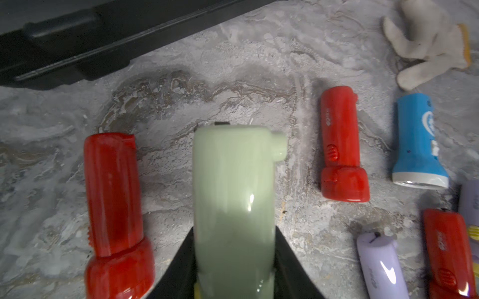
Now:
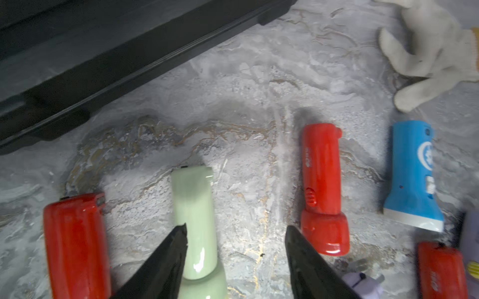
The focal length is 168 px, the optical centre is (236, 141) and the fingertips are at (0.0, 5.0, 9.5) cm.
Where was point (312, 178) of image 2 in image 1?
[334, 134]
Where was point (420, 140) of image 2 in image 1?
[423, 109]
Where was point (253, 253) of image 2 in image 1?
[276, 210]
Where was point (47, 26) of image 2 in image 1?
out of view
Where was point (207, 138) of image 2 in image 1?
[235, 97]
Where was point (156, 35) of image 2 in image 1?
out of view
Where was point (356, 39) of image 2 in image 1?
[363, 24]
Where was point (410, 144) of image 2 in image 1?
[415, 112]
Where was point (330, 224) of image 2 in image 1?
[352, 175]
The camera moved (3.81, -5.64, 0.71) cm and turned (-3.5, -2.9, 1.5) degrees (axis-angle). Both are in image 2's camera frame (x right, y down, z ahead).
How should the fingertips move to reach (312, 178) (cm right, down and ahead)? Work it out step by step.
In image 1: (334, 134)
Lens distortion: small
With the camera's turn undone = (334, 134) rotated by (3.5, 2.9, -1.5) degrees = (346, 121)
Parallax in y = 121 − 178 = -57 px
Pixels from centre = 121 − 141 = -20 px
Depth = (focal length × move down − pixels from centre × move ahead) / parallax = (168 × (-5.64) − (-20) × 0.71) / (-57) = (-947.52 − (-14.2)) / (-57) = -933.32 / (-57) = 16.4 cm
Right of the camera ≈ 7.5 cm
Down from the camera ≈ 3.4 cm
Offset = (right, down, depth) − fingertips = (7.5, 3.4, 16.4) − (0.0, 5.0, 9.5) = (7.5, -1.6, 6.9) cm
Between the fingers? no
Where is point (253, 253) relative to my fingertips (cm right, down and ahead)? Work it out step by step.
In image 1: (276, 210)
Lens distortion: small
With the camera's turn undone = (276, 210) rotated by (3.5, 2.9, -1.5) degrees = (286, 198)
Parallax in y = 198 − 253 = -55 px
Pixels from centre = 198 − 141 = 57 px
Depth = (focal length × move down − pixels from centre × move ahead) / parallax = (168 × (-5.64) − 57 × 0.71) / (-55) = (-947.52 − 40.47) / (-55) = -987.99 / (-55) = 18.0 cm
Right of the camera ≈ 1.9 cm
Down from the camera ≈ 11.3 cm
Offset = (right, down, depth) − fingertips = (1.9, 11.3, 18.0) − (0.0, 5.0, 9.5) = (1.9, 6.3, 8.5) cm
Between the fingers? no
